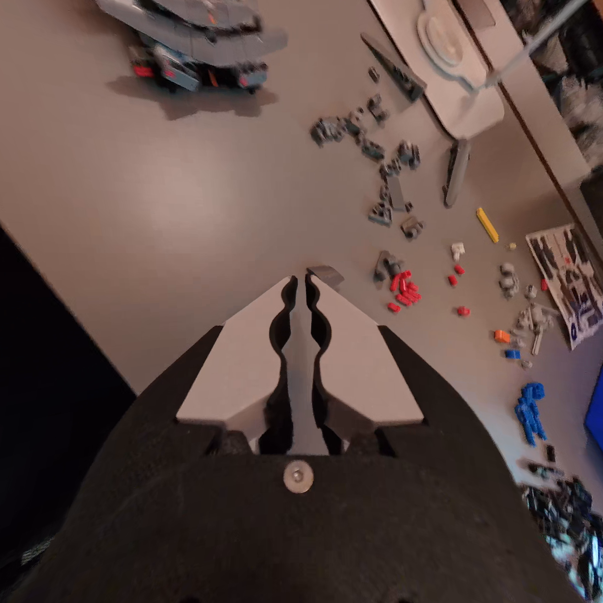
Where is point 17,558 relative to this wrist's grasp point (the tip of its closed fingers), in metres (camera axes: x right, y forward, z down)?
(-0.195, 0.021, 0.190)

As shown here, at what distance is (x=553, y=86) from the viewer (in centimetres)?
228.9

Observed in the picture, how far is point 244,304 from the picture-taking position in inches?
6.32

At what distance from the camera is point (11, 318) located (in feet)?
0.39

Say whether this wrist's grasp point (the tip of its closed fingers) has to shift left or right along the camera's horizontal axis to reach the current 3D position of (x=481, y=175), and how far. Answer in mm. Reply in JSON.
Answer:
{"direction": "right", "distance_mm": 218}

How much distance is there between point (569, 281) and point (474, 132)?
23.9 centimetres

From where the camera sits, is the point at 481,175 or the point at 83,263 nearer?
the point at 83,263

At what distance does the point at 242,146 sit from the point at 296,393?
0.18m

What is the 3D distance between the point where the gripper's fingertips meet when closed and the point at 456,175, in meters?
0.24

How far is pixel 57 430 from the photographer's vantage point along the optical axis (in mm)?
136

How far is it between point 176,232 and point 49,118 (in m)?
0.09

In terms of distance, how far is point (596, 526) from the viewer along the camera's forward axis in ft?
0.83

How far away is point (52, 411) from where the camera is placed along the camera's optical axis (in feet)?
0.43

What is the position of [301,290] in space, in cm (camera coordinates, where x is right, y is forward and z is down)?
(0.0, 13.3, -0.6)

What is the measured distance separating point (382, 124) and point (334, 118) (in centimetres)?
6.5

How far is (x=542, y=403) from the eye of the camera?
26.9cm

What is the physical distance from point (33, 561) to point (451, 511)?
30.8cm

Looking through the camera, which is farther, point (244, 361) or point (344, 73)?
point (344, 73)

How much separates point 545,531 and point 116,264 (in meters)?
0.39

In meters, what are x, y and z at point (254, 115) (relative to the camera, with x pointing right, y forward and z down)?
(-0.036, 0.191, -0.141)

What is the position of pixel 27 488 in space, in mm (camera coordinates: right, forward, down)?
(-148, 136, 101)

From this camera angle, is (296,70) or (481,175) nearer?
(296,70)

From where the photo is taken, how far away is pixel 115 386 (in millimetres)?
143

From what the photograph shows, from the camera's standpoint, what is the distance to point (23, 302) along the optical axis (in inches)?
4.86

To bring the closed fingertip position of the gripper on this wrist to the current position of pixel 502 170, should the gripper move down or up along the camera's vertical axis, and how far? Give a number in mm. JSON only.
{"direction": "up", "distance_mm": 158}

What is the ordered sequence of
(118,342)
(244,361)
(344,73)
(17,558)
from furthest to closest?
1. (344,73)
2. (17,558)
3. (118,342)
4. (244,361)

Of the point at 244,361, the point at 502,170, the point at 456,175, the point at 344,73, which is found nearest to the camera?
the point at 244,361
